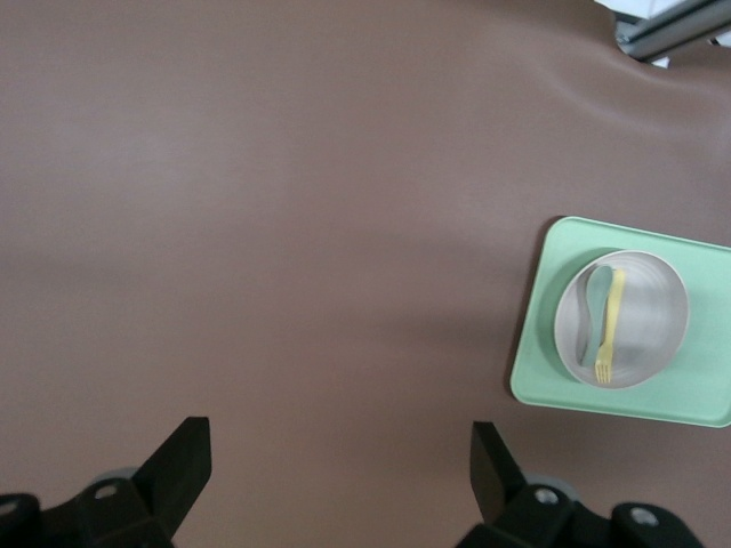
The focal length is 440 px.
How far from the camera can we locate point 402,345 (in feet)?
1.94

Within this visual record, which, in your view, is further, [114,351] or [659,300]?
[659,300]

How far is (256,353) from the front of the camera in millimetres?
569

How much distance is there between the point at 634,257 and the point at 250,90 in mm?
536

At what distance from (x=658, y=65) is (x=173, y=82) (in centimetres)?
60.9

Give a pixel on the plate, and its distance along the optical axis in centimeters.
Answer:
[656,308], 61.3 centimeters

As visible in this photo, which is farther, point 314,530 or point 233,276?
point 314,530

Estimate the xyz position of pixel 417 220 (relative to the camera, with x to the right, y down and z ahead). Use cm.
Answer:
(6.2, -7.4, 56.8)

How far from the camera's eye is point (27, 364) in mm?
537

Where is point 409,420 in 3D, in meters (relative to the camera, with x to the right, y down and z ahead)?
(0.056, 0.196, 0.611)

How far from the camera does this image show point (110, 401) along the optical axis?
1.824 ft

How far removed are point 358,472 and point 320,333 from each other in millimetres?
207

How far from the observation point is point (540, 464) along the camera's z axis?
0.65 m

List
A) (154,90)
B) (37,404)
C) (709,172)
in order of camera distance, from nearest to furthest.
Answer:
1. (154,90)
2. (37,404)
3. (709,172)

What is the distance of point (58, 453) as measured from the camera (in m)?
0.56

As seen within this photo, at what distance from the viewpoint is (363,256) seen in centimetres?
56.6

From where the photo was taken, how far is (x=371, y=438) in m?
0.61

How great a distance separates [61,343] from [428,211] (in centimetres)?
48.3
